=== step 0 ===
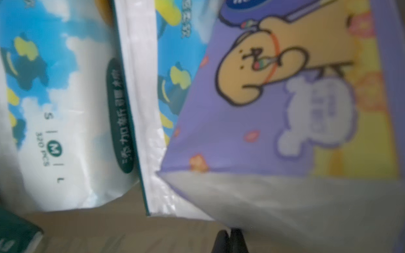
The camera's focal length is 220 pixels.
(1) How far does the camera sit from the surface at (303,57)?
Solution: 0.066 metres
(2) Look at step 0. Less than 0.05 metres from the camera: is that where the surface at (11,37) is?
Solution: no
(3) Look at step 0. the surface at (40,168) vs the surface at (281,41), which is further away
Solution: the surface at (40,168)
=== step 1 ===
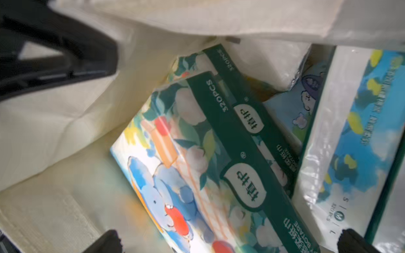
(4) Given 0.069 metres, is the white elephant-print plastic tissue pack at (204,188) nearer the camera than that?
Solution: no
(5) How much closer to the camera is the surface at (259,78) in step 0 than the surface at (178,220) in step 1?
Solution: 0.073 metres
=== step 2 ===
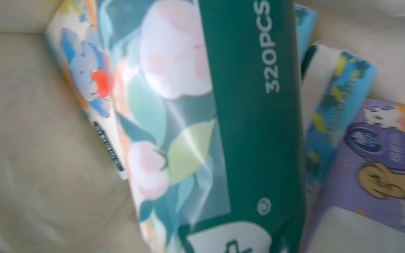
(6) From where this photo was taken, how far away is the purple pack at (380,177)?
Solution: 0.134 metres
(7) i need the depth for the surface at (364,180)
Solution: 0.133 metres
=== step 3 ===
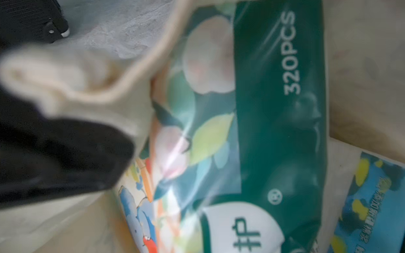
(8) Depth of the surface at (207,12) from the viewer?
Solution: 0.058 metres
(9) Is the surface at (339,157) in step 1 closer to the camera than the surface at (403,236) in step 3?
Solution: no
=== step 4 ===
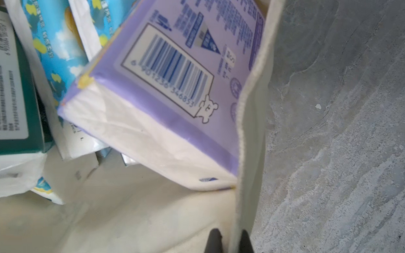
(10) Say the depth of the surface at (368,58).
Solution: 0.306 metres
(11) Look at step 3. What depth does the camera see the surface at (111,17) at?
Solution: 0.433 metres
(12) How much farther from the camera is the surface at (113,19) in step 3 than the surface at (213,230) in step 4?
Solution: 0.337 metres
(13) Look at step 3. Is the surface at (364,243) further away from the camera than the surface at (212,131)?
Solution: yes
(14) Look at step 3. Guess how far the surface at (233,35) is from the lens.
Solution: 0.057 metres
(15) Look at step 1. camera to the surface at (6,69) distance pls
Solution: 0.087 metres
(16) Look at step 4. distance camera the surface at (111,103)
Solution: 0.097 metres
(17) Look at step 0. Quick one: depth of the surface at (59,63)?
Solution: 0.099 metres
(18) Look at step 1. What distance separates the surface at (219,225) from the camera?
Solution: 0.130 metres
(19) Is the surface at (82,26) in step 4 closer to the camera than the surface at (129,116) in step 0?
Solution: no
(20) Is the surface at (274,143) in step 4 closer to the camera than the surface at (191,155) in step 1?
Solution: no
